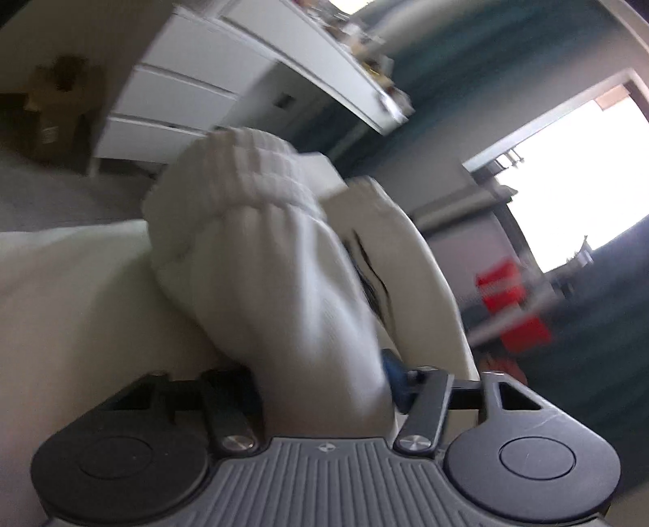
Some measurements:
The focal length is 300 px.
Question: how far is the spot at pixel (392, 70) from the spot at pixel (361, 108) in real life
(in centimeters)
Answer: They're about 60 cm apart.

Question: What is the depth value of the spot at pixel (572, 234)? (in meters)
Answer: It's 1.32 m away.

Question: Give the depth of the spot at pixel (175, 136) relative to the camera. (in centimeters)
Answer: It's 88 cm away.

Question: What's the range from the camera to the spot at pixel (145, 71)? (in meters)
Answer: I'd estimate 0.58 m.

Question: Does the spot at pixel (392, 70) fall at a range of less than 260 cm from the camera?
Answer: Yes.

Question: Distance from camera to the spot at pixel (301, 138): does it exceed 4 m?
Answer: No.

